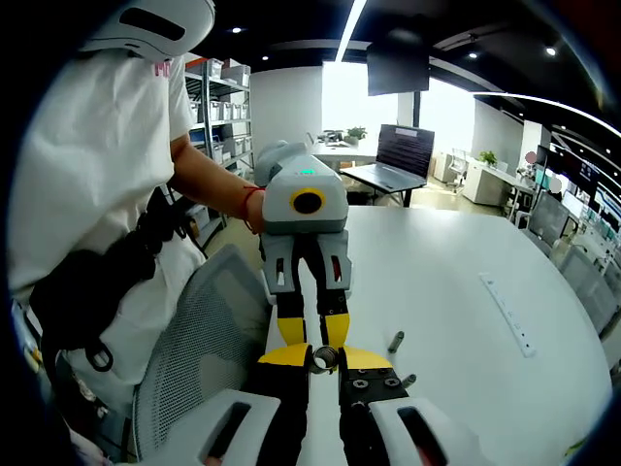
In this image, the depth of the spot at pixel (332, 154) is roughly 2.04m.
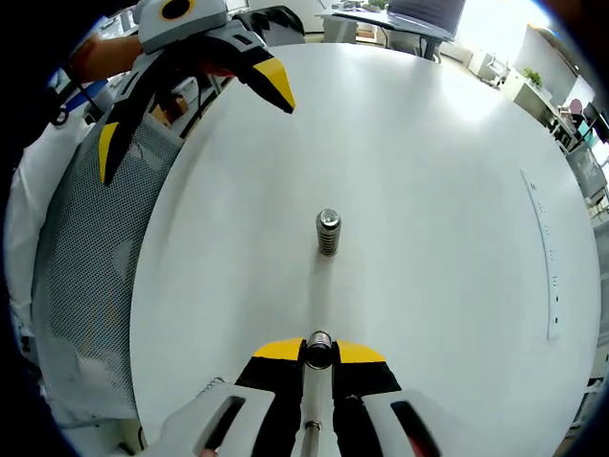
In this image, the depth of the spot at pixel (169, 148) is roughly 0.25m.
